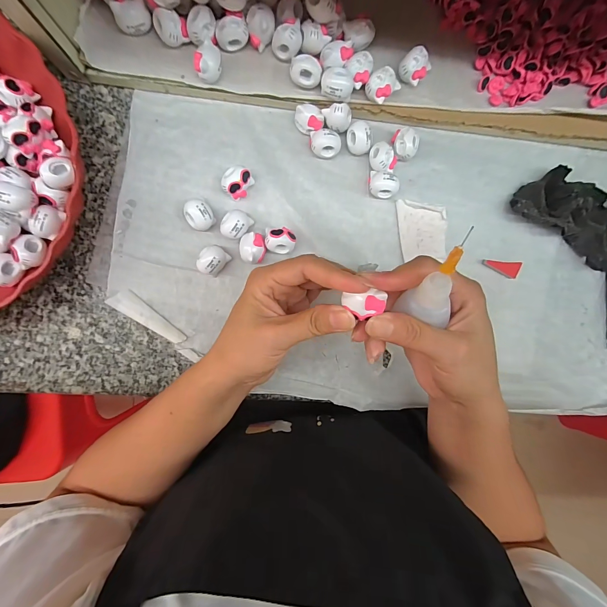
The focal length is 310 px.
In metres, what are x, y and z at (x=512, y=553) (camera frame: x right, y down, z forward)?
(0.167, 0.200, 0.248)

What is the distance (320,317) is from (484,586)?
177 mm

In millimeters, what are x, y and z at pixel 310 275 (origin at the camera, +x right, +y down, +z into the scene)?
(4, -16, 180)

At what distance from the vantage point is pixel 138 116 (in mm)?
264

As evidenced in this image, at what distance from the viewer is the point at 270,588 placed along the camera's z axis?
0.528ft

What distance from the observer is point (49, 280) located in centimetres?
26.4

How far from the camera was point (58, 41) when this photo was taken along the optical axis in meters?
0.220

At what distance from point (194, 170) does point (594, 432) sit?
66.02 inches

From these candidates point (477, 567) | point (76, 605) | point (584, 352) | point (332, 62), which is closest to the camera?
point (76, 605)

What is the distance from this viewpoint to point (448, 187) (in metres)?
0.285

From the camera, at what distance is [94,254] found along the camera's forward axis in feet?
0.877

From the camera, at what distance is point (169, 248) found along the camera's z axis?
0.269 metres

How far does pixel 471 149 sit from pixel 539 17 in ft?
0.351

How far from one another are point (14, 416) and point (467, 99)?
73.9 cm

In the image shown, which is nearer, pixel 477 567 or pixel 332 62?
pixel 477 567

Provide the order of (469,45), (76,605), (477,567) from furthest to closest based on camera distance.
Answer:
(469,45), (477,567), (76,605)

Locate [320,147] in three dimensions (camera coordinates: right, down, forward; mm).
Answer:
(14, -132, 263)

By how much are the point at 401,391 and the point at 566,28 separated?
1.100 ft

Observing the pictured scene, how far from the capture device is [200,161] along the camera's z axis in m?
0.269

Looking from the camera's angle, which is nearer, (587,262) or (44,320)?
(44,320)

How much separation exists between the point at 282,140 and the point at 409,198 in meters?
0.125

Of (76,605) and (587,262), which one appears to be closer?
(76,605)

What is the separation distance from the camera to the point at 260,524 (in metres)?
0.190
